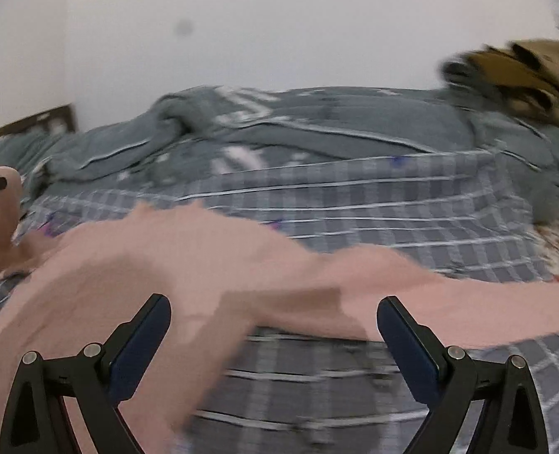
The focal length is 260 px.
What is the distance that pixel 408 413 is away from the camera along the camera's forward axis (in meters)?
0.112

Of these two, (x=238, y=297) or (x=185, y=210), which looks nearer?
(x=238, y=297)

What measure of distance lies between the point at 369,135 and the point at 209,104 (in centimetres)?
31.4

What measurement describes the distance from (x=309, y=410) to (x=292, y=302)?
0.311 ft

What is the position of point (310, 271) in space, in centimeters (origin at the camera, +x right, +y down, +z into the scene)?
(2.9, 4.2, 24.0)

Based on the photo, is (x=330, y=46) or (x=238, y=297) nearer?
(x=238, y=297)

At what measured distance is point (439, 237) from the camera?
28.3cm

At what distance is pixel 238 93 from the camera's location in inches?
21.61

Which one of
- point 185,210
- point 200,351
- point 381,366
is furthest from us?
point 185,210

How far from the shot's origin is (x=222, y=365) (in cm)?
16.2

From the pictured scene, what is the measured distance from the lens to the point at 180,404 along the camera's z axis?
13.0 centimetres

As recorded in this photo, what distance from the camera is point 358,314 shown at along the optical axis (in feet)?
0.614

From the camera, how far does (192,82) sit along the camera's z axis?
2.424 feet

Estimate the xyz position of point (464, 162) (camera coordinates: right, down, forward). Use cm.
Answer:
(28.4, -9.9, 30.8)

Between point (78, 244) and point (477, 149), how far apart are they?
666 millimetres

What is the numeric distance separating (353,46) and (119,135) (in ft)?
2.258

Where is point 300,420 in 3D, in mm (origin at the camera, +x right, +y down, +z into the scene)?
(13, 117, 122)

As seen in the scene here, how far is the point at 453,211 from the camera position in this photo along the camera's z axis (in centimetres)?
33.1

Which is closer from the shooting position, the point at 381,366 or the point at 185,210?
the point at 381,366

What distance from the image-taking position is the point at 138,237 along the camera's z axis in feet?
1.089

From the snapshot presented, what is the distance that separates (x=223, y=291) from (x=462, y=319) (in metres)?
0.221

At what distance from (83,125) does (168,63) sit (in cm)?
58.1

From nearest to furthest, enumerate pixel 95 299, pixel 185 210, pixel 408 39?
pixel 95 299
pixel 185 210
pixel 408 39
